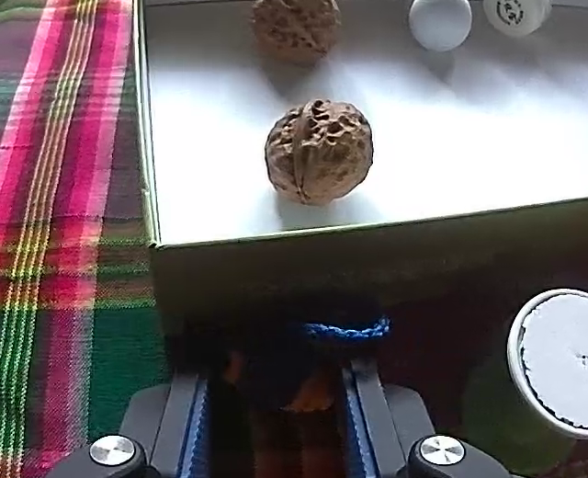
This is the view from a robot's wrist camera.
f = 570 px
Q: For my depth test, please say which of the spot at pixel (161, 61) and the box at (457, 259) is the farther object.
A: The spot at pixel (161, 61).
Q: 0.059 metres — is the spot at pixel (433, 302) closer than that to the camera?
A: No.
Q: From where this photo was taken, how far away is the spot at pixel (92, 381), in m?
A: 0.122 metres.
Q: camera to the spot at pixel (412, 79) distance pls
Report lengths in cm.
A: 19.6 centimetres.
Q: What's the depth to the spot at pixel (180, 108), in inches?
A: 6.9 inches.
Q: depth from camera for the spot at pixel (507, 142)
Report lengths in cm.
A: 18.3 centimetres.
